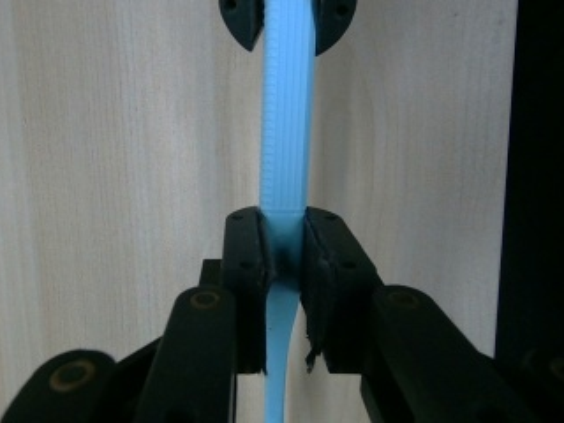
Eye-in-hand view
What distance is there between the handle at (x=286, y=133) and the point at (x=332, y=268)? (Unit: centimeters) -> Estimated: 3.3 cm.
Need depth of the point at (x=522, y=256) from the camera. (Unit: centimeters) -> Close to 16.9 cm.
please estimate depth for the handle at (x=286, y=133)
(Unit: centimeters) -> 8.8 cm.
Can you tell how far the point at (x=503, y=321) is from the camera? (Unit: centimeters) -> That's 17.3 cm.
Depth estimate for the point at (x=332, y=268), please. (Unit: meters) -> 0.076 m from the camera.
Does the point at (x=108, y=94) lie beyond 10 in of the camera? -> No.
